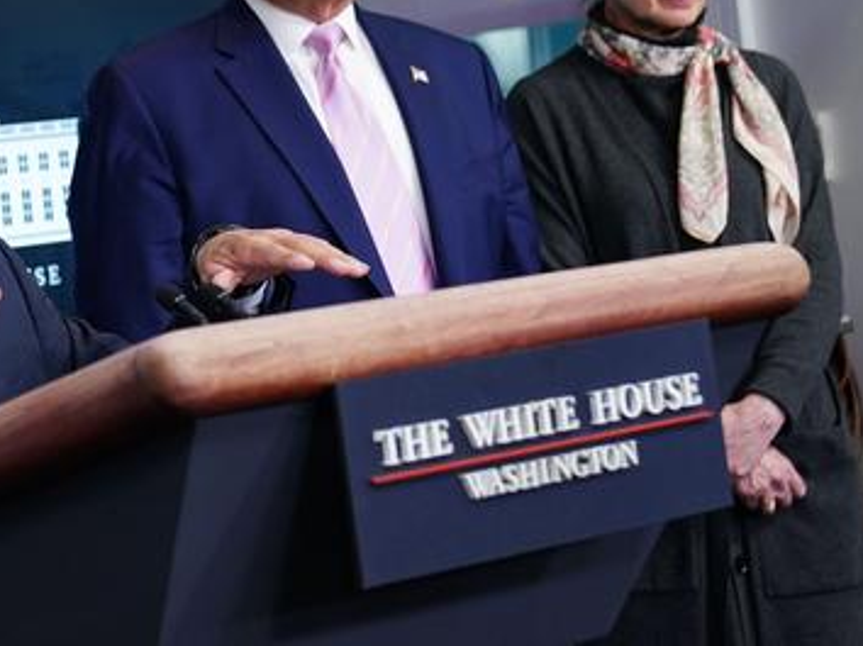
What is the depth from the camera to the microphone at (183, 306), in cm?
173.6
